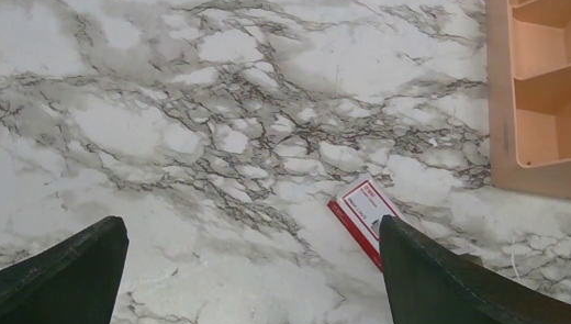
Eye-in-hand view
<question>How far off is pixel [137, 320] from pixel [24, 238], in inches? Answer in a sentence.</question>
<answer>The vector from pixel [24, 238] to pixel [137, 320] has a length of 4.3 inches.</answer>
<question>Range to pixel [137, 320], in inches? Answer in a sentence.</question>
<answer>The range from the camera to pixel [137, 320] is 13.2 inches.</answer>
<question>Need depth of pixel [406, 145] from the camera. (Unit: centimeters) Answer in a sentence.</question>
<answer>Pixel [406, 145] has a depth from the camera of 41.2 centimeters.</answer>
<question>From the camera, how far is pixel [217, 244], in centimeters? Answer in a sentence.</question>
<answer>From the viewpoint of this photo, pixel [217, 244] is 36.3 centimeters away.</answer>
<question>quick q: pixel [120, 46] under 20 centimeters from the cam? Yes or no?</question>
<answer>no</answer>
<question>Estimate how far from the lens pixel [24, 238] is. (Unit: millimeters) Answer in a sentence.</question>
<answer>Looking through the camera, pixel [24, 238] is about 352 millimeters away.</answer>
